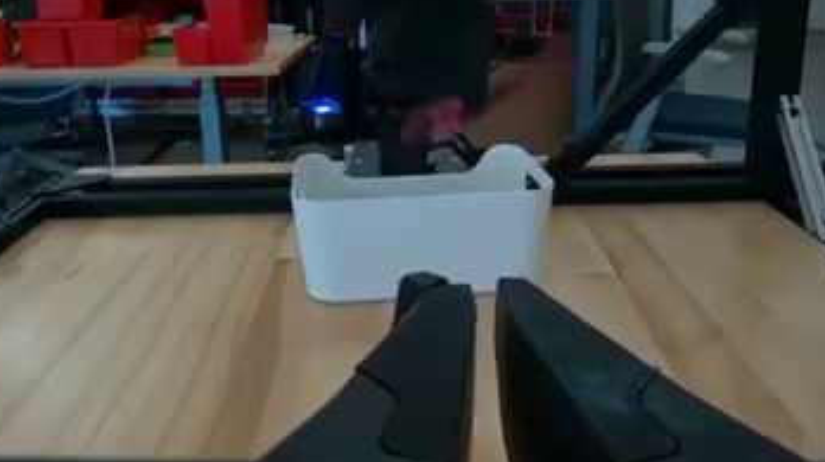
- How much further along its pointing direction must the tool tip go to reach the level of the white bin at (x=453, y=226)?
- 0.416m.
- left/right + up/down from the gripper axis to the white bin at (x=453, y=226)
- Right by 0.009m and down by 0.160m.
